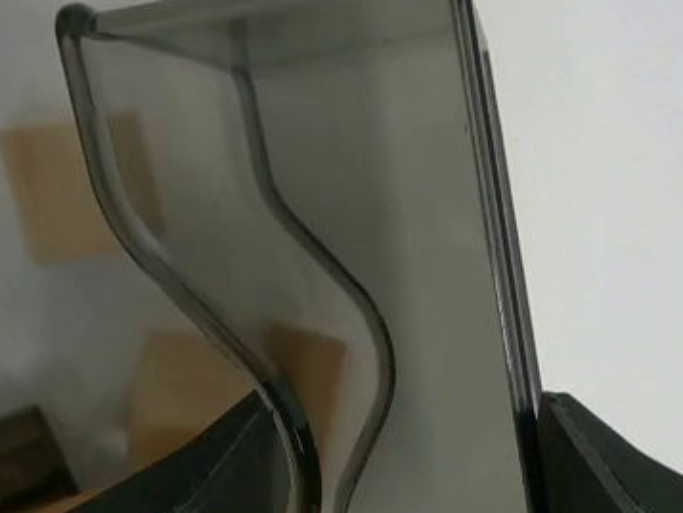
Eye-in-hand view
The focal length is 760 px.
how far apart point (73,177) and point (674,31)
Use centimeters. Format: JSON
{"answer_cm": 21.2}
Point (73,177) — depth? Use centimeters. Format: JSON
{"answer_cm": 19.6}
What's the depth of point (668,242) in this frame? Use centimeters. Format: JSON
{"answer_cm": 28.1}
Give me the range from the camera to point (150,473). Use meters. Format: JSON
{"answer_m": 0.100}
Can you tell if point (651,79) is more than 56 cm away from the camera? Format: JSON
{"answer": false}
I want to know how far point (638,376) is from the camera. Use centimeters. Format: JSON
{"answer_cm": 28.4}
